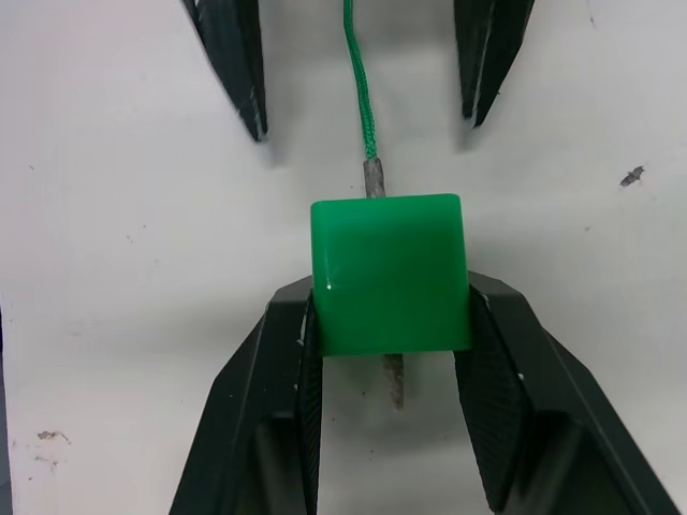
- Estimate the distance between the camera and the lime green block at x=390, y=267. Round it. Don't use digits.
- Eight centimetres.
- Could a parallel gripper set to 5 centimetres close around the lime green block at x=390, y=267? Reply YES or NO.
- YES.
